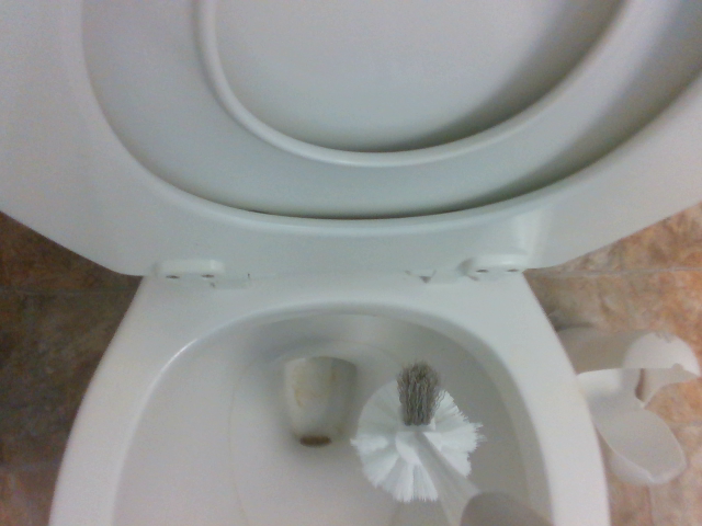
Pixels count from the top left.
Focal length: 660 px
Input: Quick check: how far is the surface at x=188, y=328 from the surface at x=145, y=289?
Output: 3.6 centimetres.
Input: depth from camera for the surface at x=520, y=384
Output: 46.4 centimetres.
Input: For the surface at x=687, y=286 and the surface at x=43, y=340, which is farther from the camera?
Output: The surface at x=687, y=286.
